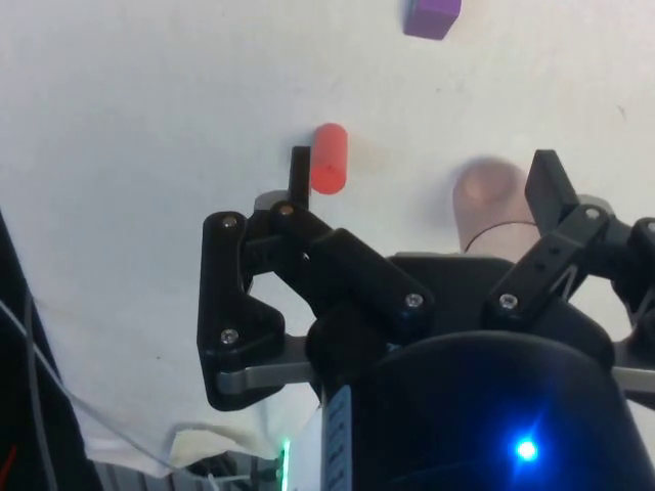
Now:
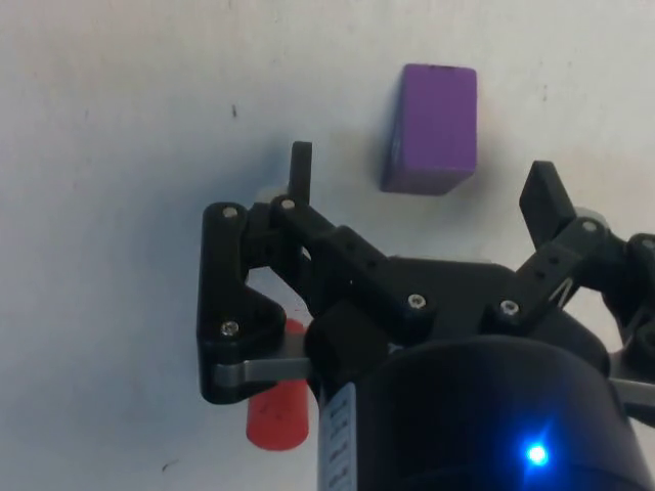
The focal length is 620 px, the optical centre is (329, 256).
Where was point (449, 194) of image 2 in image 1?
[445, 41]
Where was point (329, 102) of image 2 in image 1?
out of view
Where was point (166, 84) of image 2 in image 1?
out of view
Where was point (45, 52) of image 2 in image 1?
out of view
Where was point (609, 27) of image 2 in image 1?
out of view
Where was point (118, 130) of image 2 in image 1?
out of view
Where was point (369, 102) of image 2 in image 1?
out of view
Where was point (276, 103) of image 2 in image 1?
out of view
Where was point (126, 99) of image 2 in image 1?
out of view
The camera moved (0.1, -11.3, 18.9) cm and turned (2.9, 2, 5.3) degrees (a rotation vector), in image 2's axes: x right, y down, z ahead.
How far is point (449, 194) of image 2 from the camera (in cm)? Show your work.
Same point in image 1: (445, 41)
Lens distortion: small
Without the rotation = (445, 41) rotated by (-2.9, -2, -5.3) degrees = (403, 68)
Shift in y = 68 − 194 = -126 px
Pixels from centre = 68 − 256 = -188 px
Depth = (focal length × move down − pixels from centre × move ahead) ÷ shift = (620 × (-11.3) − (-188) × 18.9) ÷ (-126) = (-7006 − (-3553.2)) ÷ (-126) = -3452.8 ÷ (-126) = 27.4 cm
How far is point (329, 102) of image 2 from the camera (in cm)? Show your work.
Same point in image 1: out of view, so can't triangulate
Depth ≈ 24.9 cm
